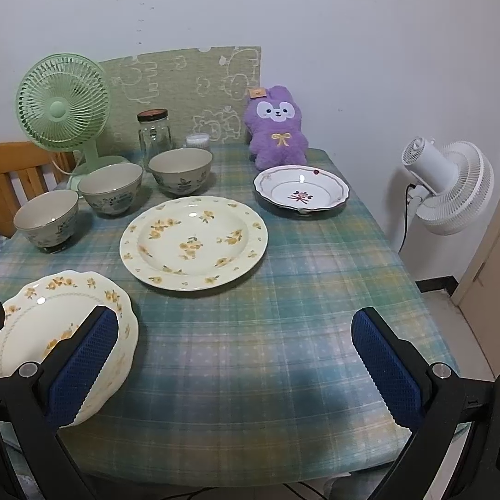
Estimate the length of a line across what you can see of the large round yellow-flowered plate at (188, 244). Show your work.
Actual size ≈ 20.3 cm
Edge pixels: (119, 252), (267, 235)
Size in the image = sqrt((267 - 119)^2 + (252 - 235)^2) = 149 px
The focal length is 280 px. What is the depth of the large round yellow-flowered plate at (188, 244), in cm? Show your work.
Distance = focal length * actual size / size in the image = 280 * 20.3 / 149 = 38.1 cm
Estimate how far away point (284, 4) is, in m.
0.530
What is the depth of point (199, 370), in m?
0.261
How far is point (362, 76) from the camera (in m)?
0.633
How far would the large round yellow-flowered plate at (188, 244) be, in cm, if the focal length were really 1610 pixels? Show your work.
Distance = focal length * actual size / size in the image = 1610 * 20.3 / 149 = 219.3 cm
